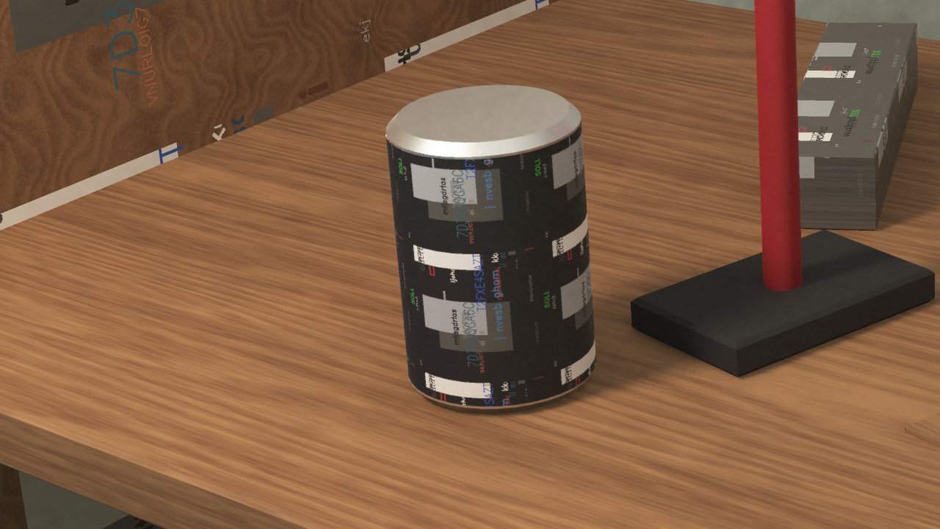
[request] Does the width of the can exceed 16 centimeters? (yes/no)
[reply] no
[request] Estimate how far from the lens the can is.
[reply] about 89.6 centimeters
[request] Whats the length of the can
[reply] about 12.6 centimeters
[request] What's the camera depth reading for the box?
[reply] about 109.6 centimeters
